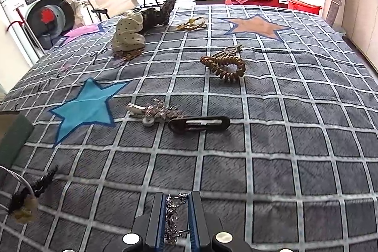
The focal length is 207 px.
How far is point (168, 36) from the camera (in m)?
0.35
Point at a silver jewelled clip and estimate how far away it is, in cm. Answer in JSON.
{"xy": [156, 113], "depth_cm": 21.5}
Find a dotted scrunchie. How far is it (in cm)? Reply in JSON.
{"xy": [129, 30], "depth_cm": 31.5}
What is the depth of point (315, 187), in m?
0.14
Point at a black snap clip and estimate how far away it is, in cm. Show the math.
Pixel: (199, 124)
Opposite edges: (168, 126), (230, 121)
Span in the image = √((230 - 168)² + (126 - 121)²) = 62 px
Actual span ≈ 6.2 cm
Depth = focal length × actual span / span in the image = 207 × 6.2 / 62 = 20.7 cm
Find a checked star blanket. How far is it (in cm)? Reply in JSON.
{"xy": [282, 136], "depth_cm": 17.8}
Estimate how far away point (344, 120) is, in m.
0.17
